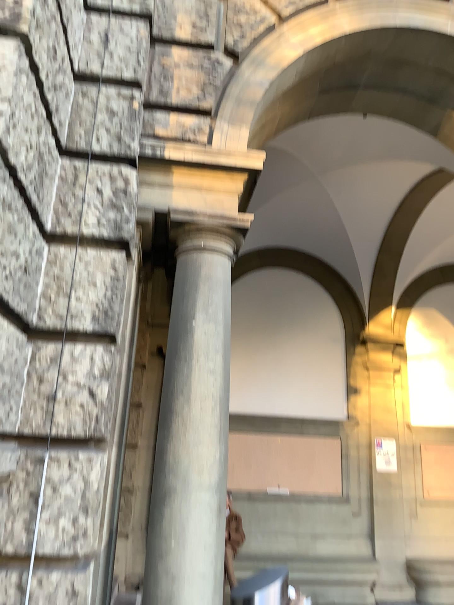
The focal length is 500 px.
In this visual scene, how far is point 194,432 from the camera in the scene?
2674 mm

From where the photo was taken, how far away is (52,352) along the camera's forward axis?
2408mm

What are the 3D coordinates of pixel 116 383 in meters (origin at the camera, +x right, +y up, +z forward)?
(-0.56, -0.44, 2.55)

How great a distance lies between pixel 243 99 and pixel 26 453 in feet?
8.14

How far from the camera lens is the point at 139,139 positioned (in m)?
2.90

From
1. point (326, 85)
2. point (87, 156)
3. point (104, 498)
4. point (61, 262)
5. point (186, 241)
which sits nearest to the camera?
point (104, 498)

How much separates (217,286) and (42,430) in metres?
1.21

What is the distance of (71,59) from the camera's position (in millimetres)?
2916

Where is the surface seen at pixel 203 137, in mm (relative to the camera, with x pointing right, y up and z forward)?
(-141, 990, 3133)

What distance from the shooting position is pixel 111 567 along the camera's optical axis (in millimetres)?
3377

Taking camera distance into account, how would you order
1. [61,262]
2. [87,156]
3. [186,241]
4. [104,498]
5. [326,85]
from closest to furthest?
[104,498] < [61,262] < [87,156] < [186,241] < [326,85]

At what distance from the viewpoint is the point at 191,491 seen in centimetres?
259

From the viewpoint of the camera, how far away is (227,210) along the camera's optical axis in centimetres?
309

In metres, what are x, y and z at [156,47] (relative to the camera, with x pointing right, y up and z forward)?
(-0.45, 1.59, 3.21)

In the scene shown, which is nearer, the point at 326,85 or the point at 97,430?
the point at 97,430

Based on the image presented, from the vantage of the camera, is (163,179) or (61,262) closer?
(61,262)

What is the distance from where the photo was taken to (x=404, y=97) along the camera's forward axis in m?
4.43

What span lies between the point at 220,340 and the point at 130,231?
0.78m

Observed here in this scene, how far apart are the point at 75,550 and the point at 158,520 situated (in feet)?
1.60

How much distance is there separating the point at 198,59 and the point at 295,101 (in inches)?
46.5

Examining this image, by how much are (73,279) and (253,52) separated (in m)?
2.03

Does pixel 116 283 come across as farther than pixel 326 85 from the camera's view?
No

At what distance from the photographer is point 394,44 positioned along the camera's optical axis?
3.80 m
